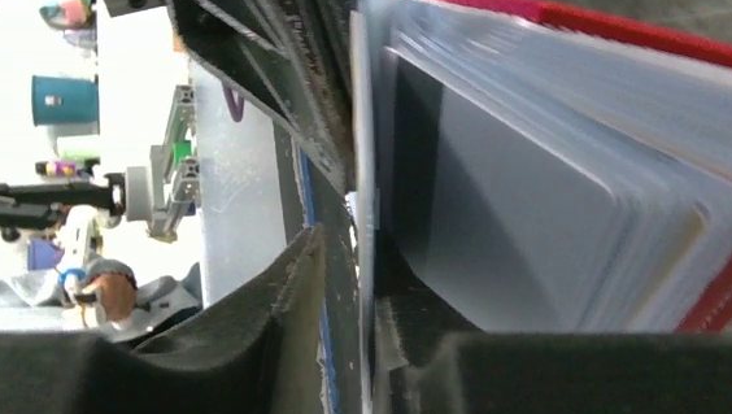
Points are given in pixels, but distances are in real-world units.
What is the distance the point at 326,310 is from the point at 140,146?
2501 mm

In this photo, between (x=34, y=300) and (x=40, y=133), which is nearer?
(x=34, y=300)

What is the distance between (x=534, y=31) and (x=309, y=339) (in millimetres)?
71

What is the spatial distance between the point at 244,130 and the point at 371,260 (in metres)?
0.461

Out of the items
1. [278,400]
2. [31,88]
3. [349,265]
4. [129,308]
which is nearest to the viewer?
[278,400]

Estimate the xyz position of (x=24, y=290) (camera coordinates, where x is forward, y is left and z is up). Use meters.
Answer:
(1.198, 0.725, -0.175)

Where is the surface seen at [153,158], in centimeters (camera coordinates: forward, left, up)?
(106.3, 40.3, 9.2)

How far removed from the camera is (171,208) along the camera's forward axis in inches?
38.96

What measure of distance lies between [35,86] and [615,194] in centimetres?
294.1

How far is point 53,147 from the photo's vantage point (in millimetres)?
2608

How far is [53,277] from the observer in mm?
1199

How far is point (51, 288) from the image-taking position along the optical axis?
3.923 ft

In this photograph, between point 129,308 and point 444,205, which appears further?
point 129,308

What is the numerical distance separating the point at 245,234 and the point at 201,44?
1.347 ft

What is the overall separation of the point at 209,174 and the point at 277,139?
1.082 feet

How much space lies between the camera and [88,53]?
9.121ft

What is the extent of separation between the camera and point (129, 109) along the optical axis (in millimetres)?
2655

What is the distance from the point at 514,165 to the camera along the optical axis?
0.098 m

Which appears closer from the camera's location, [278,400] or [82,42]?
[278,400]

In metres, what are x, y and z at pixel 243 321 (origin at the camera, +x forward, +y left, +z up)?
(0.085, 0.018, -0.017)

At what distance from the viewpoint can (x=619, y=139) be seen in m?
0.088

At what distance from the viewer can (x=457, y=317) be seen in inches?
3.47

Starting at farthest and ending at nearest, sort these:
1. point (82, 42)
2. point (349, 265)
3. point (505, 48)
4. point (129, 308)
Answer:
point (82, 42)
point (129, 308)
point (349, 265)
point (505, 48)
